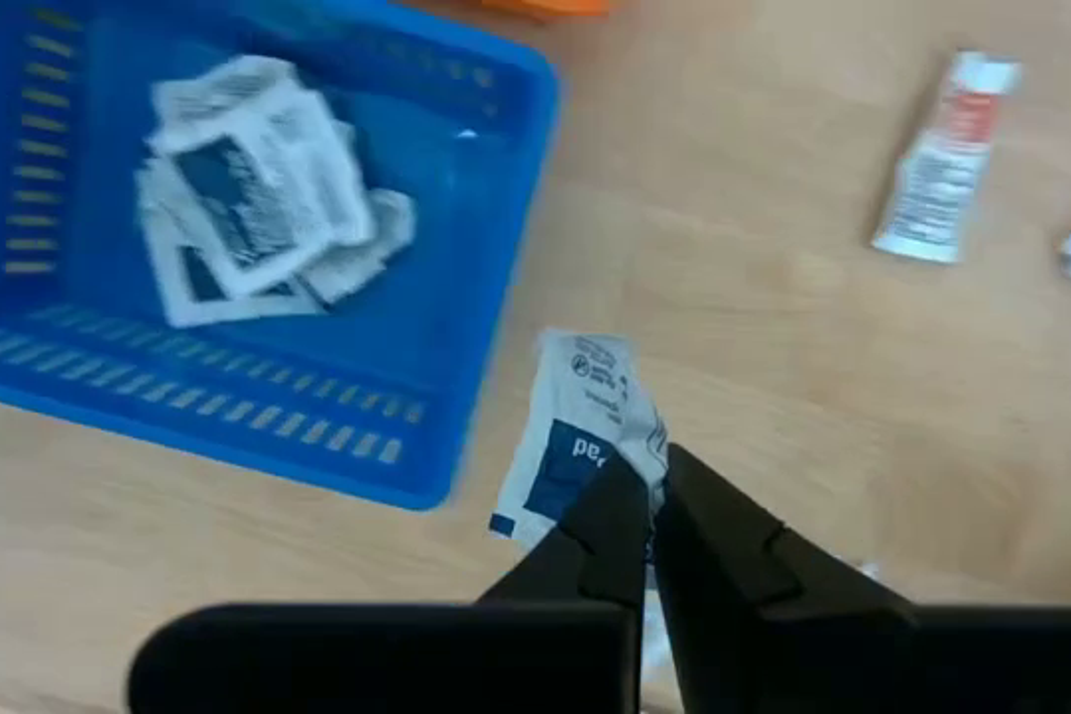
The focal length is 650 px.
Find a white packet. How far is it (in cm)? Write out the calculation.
Position in the image: (945, 161)
Endpoints: (913, 256), (981, 55)
Apparent size = sqrt((981 - 913)^2 + (256 - 55)^2) = 212 px
Real size: about 6.3 cm
Distance from the camera = focal length * real size / apparent size = 650 * 6.3 / 212 = 19.3 cm
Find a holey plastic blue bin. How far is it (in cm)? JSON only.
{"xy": [324, 399], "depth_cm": 19.2}
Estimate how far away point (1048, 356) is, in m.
0.219
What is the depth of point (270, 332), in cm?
20.6
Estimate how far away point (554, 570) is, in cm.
6.4
